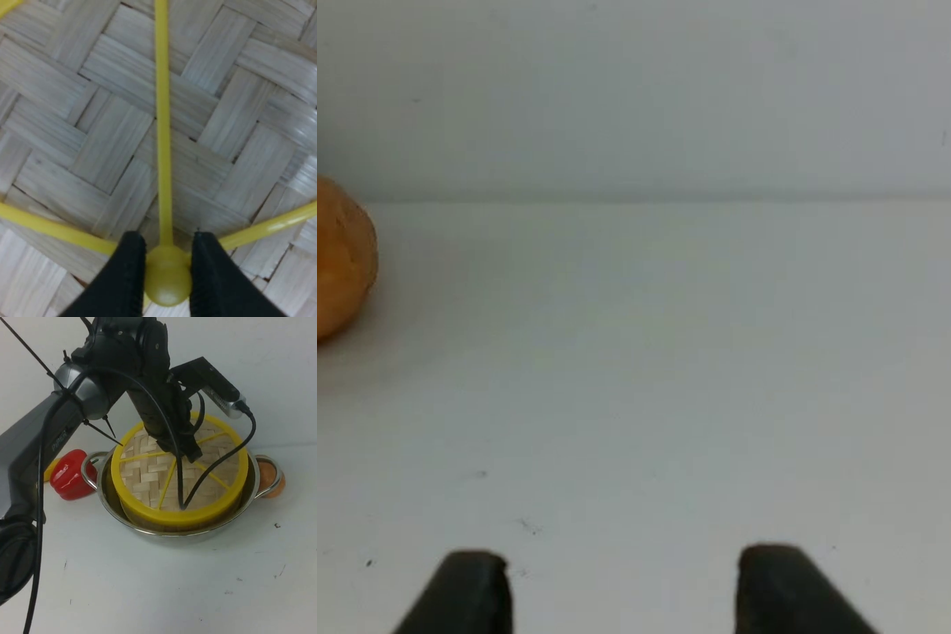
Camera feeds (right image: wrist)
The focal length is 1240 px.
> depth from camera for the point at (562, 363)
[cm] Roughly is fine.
roughly 49 cm
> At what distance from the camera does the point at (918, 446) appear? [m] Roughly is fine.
roughly 0.43 m
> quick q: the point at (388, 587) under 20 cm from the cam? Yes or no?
no
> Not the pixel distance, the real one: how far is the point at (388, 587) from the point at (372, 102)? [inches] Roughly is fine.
roughly 12 in
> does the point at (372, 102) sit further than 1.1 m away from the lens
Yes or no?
no
